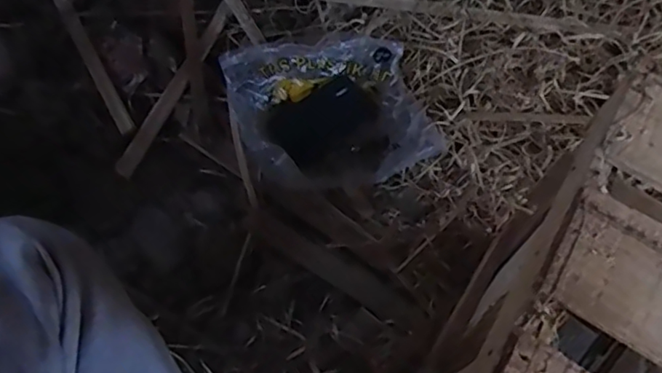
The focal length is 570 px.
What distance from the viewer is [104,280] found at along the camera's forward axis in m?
0.516

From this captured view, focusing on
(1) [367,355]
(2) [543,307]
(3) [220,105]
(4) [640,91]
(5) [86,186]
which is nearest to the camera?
(2) [543,307]

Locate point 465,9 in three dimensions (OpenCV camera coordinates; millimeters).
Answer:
(205, -271, 872)

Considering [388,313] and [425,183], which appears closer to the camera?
[388,313]

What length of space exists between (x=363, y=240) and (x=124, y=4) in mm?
526

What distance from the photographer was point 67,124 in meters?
0.791

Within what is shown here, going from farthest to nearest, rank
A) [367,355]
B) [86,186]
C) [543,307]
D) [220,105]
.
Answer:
[220,105], [86,186], [367,355], [543,307]

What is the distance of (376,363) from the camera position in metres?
0.657

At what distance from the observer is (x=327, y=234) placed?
29.89 inches

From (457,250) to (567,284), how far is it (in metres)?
0.412

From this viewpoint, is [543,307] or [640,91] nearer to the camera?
[543,307]

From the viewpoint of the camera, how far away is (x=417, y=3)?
0.891 m

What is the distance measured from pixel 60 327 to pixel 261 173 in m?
0.371

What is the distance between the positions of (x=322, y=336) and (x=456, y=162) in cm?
30.4

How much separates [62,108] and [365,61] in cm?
44.5

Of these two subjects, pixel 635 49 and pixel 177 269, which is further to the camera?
pixel 635 49

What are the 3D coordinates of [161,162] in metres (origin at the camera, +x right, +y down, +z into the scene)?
(-0.239, -0.033, 0.804)

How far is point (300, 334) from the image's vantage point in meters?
0.713

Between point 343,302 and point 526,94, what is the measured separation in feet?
1.295

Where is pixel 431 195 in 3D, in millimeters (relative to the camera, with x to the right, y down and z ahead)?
(135, 12, 766)

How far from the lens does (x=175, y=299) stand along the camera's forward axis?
2.312 ft

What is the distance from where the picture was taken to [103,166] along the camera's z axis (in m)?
0.778

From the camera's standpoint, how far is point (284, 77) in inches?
32.06
